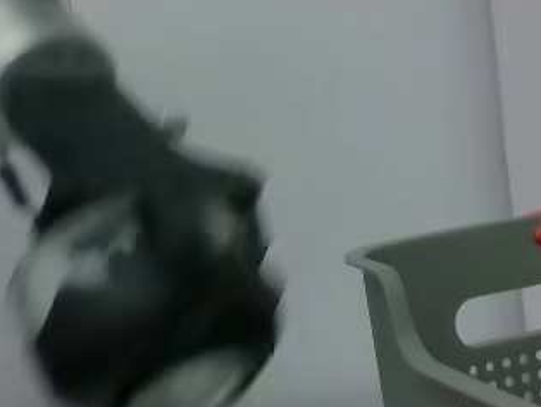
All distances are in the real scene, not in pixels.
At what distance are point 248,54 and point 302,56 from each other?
1.85 inches

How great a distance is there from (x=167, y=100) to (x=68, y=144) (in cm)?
42.6

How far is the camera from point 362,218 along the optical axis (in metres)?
0.927

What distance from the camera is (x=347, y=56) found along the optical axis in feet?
2.975

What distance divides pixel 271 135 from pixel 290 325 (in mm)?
167

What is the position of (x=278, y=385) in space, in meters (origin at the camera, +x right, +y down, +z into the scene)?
(0.007, 0.160, 0.921)

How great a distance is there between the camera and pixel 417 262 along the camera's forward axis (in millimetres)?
544

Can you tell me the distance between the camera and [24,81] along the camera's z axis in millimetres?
453

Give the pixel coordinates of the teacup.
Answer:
(190, 388)

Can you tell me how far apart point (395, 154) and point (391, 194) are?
0.035 m

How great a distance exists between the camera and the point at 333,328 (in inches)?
36.61

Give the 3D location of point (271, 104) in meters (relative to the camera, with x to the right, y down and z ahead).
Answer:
(0.001, -0.085, 0.894)

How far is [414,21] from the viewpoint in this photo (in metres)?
0.919

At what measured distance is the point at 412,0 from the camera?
0.916m

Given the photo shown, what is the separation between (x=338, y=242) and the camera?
924 millimetres
